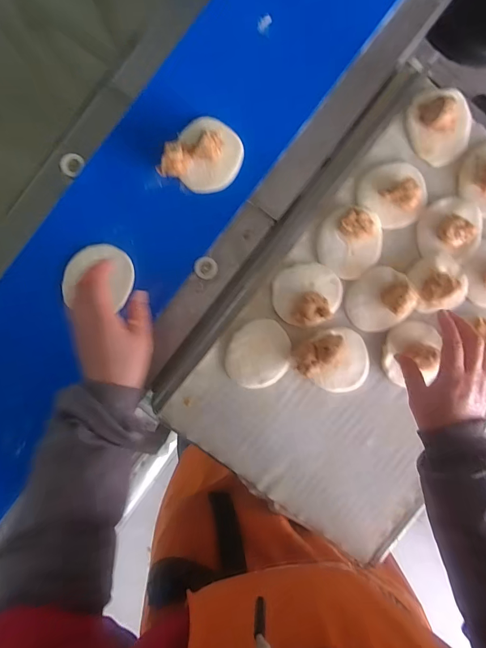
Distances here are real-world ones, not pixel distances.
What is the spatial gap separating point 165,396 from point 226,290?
17.2cm

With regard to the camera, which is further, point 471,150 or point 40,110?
point 40,110

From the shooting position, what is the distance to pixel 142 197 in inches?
19.74

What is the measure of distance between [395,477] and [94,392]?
17.26 inches

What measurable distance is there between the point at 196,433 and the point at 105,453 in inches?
7.10

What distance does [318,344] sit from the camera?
0.486m

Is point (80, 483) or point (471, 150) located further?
point (471, 150)

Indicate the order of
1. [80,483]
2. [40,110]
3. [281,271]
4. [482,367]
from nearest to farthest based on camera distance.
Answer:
[80,483] → [482,367] → [281,271] → [40,110]

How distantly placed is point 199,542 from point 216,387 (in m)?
0.198

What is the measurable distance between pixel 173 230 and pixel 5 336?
0.301 m

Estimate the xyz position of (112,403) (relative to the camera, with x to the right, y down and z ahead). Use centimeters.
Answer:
(-13.0, 7.9, 36.7)

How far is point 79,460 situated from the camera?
0.338 m

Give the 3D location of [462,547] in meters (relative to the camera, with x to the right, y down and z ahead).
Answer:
(0.233, 0.237, 0.390)

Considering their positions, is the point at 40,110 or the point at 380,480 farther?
the point at 40,110

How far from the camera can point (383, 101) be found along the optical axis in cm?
50.9

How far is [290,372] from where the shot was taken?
512 mm

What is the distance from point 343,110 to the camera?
516 mm

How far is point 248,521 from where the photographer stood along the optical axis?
0.512 metres

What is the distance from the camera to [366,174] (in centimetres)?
50.9

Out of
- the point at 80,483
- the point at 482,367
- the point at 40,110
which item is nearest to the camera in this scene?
the point at 80,483

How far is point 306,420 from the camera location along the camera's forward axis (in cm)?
52.1

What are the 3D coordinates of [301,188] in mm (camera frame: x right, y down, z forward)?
(83, -192, 524)

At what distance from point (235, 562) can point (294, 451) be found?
156 mm
